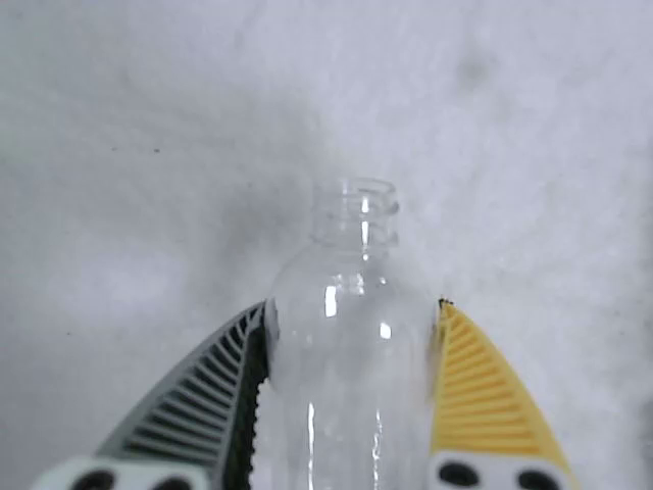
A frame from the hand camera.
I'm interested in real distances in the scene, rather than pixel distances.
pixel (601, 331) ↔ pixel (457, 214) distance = 0.059 m
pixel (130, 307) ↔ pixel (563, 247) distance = 0.134 m
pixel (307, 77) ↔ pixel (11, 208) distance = 0.098 m
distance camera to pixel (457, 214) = 0.136 m
